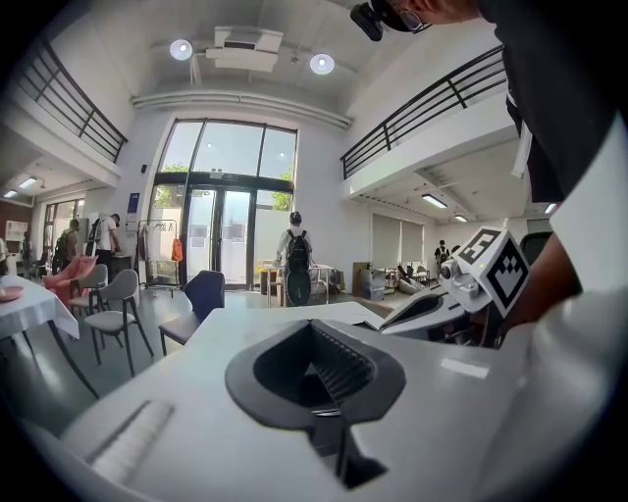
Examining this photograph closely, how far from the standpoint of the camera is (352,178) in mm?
3338

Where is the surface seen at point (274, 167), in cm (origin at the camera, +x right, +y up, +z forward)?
(-97.1, 216.1, 353.5)

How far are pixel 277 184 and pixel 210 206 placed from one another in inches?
66.74

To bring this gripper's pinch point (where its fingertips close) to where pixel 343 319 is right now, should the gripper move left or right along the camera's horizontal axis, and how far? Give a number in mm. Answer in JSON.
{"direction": "right", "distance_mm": 128}

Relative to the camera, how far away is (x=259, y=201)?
11.201 feet

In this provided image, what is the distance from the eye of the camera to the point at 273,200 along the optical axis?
3537mm

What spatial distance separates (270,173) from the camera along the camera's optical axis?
3.501 m

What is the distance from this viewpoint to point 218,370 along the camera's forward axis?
249 millimetres

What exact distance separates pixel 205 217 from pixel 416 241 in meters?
7.261

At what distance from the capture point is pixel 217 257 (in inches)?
120.49

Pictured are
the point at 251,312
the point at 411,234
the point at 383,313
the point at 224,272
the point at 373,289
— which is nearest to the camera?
the point at 251,312

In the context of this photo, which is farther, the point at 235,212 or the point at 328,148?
the point at 328,148

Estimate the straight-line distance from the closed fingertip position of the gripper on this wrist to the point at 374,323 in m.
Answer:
0.545

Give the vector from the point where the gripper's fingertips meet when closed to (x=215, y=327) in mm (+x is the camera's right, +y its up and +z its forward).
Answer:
(-335, -215, 310)

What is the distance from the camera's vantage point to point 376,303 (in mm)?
3339

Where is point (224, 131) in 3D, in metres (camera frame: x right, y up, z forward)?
(-2.337, 3.165, 3.017)

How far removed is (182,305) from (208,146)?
12.320 ft

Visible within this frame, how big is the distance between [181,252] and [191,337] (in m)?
3.150

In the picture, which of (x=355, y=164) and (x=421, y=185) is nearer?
(x=421, y=185)

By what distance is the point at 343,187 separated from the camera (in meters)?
3.715

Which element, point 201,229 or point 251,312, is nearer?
point 251,312

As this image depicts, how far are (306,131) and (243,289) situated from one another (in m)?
4.614

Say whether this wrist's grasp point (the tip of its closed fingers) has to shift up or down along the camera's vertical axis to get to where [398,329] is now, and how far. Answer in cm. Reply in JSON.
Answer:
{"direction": "down", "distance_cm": 3.9}

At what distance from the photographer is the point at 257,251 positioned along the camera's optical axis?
3.403 m

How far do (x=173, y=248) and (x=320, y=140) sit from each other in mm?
4622

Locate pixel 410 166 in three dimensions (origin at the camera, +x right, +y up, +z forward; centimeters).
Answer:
(156.1, 131.5, 190.0)

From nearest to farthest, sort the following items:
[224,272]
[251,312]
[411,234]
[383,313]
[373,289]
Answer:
[251,312] < [383,313] < [224,272] < [373,289] < [411,234]
